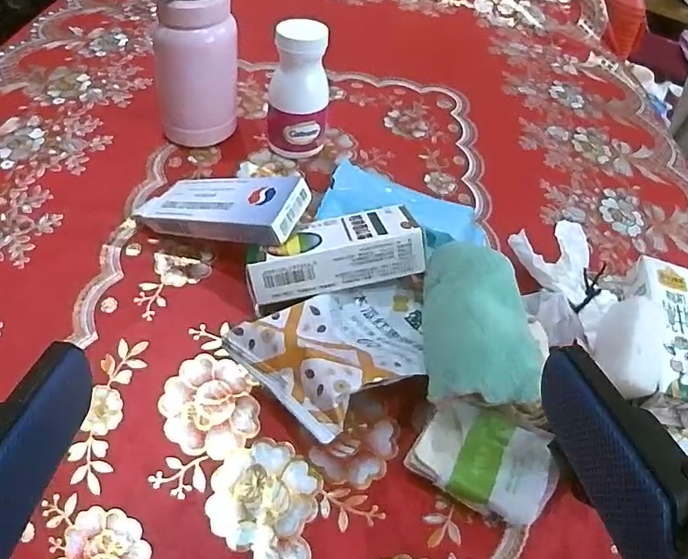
pixel (x=549, y=253) or pixel (x=613, y=15) in front:
pixel (x=549, y=253)
closer to camera (pixel (x=442, y=462) vs pixel (x=474, y=153)):
pixel (x=442, y=462)
distance between pixel (x=99, y=539) and pixel (x=526, y=34) (inches):
30
which farther pixel (x=526, y=34) or pixel (x=99, y=539):
pixel (x=526, y=34)
pixel (x=454, y=442) z-depth (inches):
11
